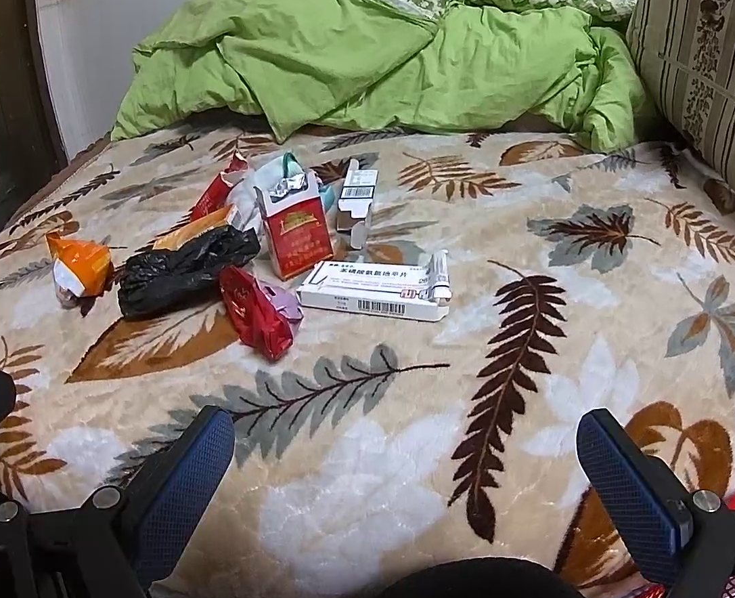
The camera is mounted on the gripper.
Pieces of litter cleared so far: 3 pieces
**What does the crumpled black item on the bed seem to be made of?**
It seems to be made of thin plastic.

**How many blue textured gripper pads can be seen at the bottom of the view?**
There are two blue gripper pads.

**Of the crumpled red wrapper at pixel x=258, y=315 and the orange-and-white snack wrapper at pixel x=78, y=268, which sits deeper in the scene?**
The orange-and-white snack wrapper.

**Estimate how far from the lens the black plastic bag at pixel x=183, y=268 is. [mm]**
About 325 mm.

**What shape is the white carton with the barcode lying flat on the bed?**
Long, flat and rectangular

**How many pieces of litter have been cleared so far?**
3 pieces

